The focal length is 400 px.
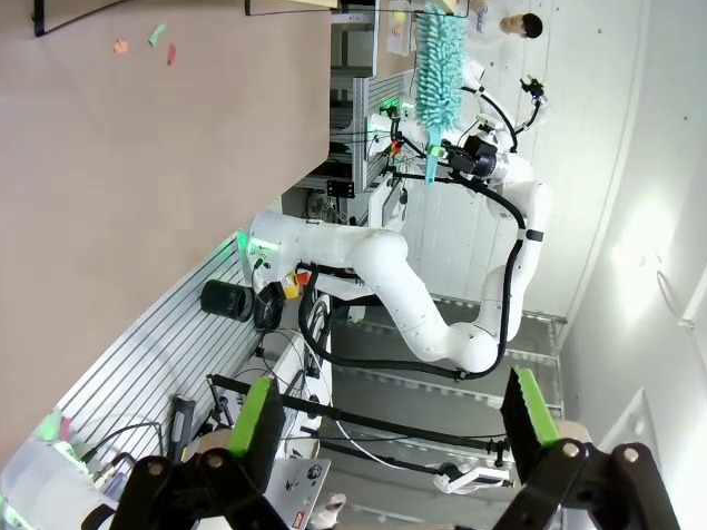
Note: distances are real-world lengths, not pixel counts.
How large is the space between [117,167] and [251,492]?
45.8 cm

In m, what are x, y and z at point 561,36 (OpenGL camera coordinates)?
(1.655, 1.862, -2.566)

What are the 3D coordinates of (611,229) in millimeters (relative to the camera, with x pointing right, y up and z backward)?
(2218, 324, -2961)

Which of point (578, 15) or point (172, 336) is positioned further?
point (578, 15)

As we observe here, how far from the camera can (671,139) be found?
202.6 cm

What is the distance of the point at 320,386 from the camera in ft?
4.986

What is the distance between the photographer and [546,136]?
9.840 ft

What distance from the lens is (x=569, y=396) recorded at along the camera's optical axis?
309.4cm

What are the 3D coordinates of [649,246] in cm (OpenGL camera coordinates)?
(204.4, 15.0, -225.3)

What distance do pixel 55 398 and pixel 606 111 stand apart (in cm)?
367.1

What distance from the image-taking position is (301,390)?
1356mm

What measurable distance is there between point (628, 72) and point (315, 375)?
328.0cm

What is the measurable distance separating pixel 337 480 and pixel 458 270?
229.1 cm

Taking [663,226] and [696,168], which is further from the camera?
[663,226]

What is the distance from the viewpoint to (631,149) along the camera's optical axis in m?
2.678

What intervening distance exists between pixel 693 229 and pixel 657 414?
43.12 inches

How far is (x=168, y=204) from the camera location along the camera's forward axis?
1.740ft

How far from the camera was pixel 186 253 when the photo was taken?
1.948 ft

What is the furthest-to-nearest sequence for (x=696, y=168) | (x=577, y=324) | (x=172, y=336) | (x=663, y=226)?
1. (x=577, y=324)
2. (x=663, y=226)
3. (x=696, y=168)
4. (x=172, y=336)

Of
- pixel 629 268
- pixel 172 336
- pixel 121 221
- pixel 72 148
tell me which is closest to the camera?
pixel 72 148

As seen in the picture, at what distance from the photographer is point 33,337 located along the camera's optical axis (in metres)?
0.325

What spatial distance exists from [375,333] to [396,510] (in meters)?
1.601

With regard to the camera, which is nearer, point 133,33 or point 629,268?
point 133,33
